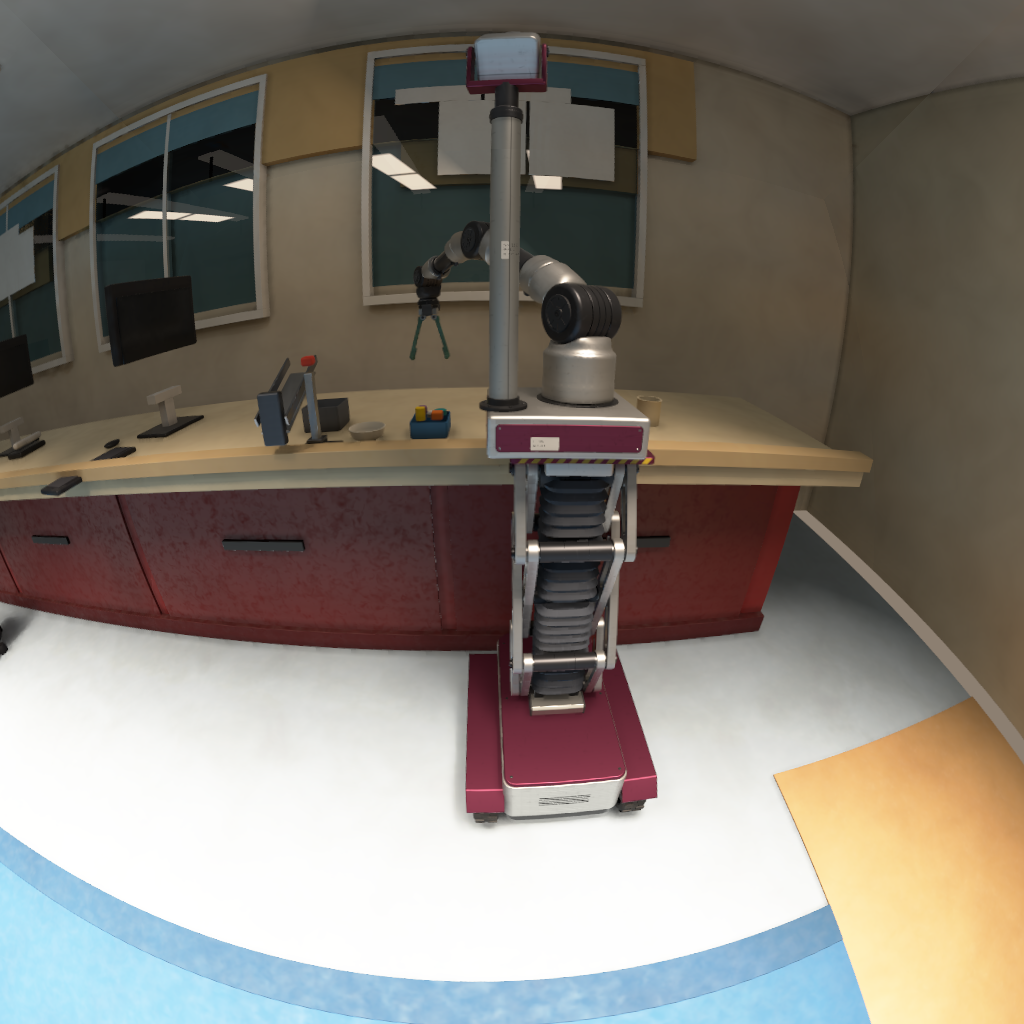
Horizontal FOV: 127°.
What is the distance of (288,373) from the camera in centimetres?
241.3

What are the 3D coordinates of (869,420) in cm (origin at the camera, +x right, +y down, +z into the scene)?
(226.6, -58.0, 227.7)

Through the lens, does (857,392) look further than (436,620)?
Yes

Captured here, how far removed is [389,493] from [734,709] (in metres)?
1.493

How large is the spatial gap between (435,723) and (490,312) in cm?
133.0

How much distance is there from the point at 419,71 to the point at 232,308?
67.51 inches

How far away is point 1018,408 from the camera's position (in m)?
1.150

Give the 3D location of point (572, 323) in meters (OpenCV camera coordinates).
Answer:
(0.111, -0.344, 0.792)

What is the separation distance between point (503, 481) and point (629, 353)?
1.606 metres

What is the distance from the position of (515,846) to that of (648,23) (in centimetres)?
355.0

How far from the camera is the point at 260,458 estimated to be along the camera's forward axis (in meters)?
1.176

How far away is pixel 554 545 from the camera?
37.81 inches

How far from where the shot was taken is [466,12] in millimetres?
1341

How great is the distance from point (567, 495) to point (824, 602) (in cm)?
197.1

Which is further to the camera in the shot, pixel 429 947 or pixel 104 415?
pixel 104 415

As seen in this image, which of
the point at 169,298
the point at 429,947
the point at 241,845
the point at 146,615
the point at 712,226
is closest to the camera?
the point at 429,947

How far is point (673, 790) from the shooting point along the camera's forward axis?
1223mm

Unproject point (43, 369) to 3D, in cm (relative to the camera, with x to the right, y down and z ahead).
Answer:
(-351.5, -106.9, 205.9)

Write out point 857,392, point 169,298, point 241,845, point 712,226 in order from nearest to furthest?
1. point 241,845
2. point 169,298
3. point 712,226
4. point 857,392

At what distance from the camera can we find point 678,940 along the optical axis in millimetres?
775

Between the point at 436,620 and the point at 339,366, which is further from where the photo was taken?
the point at 339,366

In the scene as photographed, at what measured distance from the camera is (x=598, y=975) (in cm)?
70.8

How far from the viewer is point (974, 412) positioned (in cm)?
143.7
